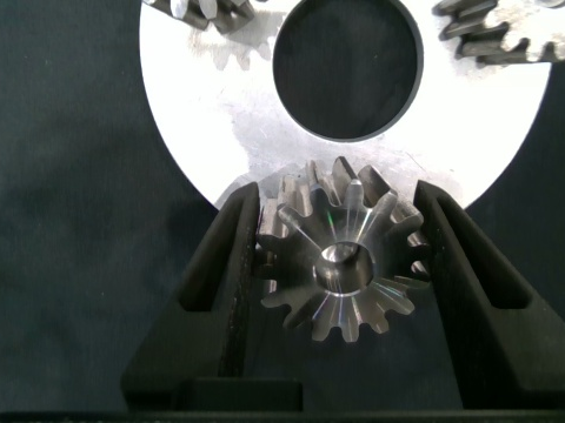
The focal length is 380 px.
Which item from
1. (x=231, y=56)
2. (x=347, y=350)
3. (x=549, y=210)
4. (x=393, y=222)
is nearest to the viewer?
(x=393, y=222)

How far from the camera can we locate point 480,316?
0.076 m

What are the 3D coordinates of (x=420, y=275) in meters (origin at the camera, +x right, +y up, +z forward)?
(0.039, -0.018, 0.105)

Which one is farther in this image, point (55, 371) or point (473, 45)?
point (55, 371)

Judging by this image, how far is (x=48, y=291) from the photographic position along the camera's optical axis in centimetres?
16.8

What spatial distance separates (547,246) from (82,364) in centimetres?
21.2

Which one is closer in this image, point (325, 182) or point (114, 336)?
point (325, 182)

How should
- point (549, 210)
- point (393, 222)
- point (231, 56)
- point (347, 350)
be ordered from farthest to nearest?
point (347, 350), point (549, 210), point (231, 56), point (393, 222)

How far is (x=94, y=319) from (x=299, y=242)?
0.391ft

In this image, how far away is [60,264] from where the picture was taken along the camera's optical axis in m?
0.164

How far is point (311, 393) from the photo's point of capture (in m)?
0.181

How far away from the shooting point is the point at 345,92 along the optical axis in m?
0.135

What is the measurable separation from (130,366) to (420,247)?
0.075m

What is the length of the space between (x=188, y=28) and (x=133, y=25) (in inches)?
0.91

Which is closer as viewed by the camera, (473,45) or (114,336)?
(473,45)

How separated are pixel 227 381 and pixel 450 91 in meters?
0.115

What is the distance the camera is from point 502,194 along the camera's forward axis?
0.146 m

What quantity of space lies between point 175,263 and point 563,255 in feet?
0.532

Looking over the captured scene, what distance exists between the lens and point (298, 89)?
13.5 cm

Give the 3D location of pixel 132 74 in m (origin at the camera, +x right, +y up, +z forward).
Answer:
(-0.053, 0.049, 0.137)

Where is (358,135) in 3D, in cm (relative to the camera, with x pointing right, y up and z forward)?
(2.8, 2.8, 13.8)

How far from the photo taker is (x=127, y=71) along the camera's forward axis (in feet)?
0.450

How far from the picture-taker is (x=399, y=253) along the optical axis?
0.102 m
